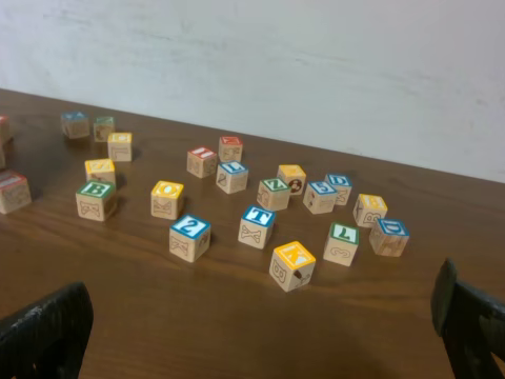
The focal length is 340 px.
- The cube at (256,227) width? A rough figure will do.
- around 31 millimeters
